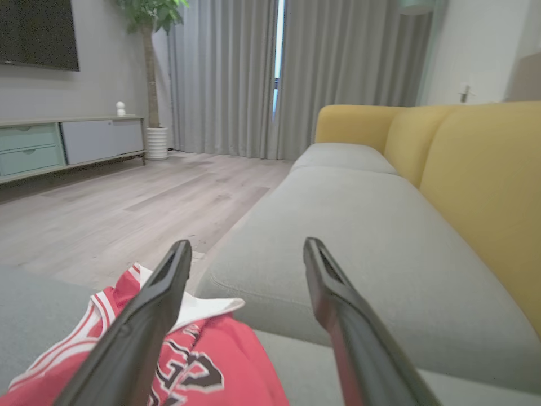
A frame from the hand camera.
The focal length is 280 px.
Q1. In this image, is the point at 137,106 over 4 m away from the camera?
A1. nope

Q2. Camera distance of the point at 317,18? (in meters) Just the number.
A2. 3.09

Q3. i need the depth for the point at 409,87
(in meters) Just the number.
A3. 3.07

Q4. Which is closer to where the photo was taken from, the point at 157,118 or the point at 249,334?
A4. point at 249,334

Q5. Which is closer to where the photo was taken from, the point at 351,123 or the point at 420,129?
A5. point at 420,129

